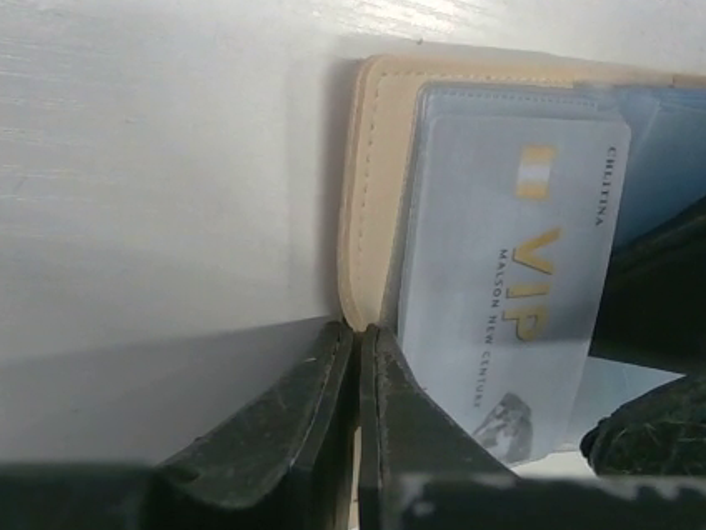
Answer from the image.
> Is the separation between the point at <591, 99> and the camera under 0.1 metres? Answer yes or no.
No
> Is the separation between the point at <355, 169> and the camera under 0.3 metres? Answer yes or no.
Yes
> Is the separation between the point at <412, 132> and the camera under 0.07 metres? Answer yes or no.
No
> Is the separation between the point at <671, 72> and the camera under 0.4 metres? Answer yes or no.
Yes
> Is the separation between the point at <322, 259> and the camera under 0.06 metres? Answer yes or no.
No
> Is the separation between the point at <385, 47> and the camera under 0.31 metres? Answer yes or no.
Yes
